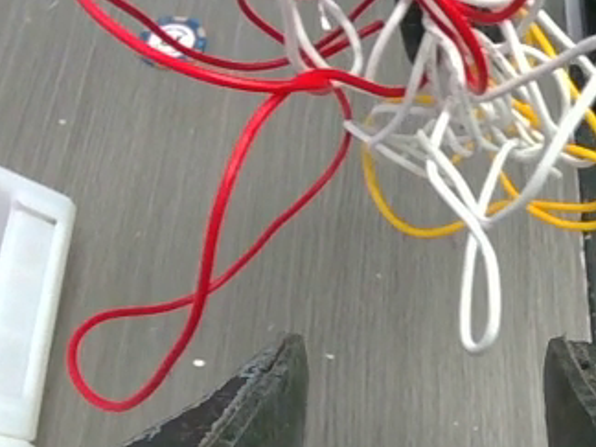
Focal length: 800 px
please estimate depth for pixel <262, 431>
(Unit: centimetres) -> ~10.6 cm
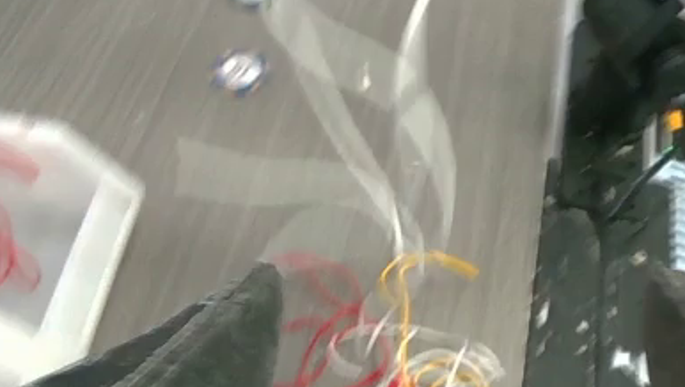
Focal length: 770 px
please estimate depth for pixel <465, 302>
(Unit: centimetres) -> ~50.7 cm
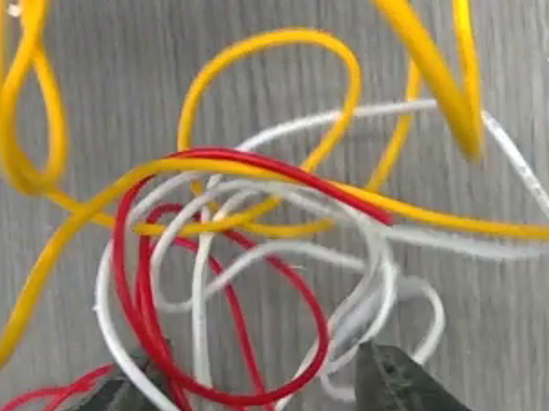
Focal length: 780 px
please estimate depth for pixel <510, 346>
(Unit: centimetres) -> ~17.4 cm
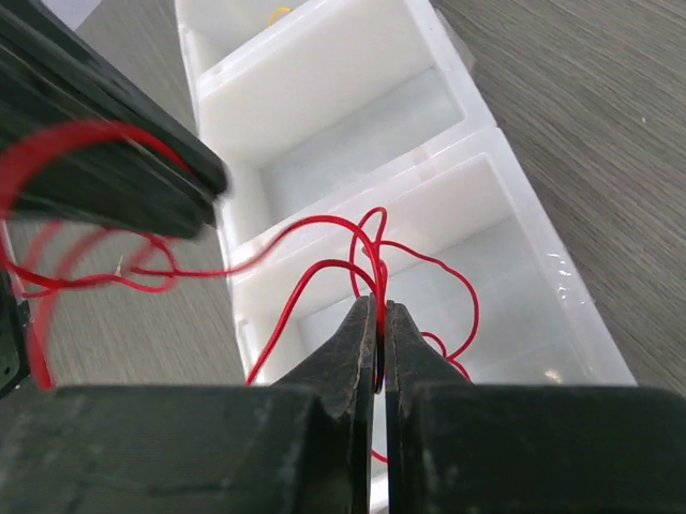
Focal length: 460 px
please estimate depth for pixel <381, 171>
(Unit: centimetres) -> ~20.8 cm
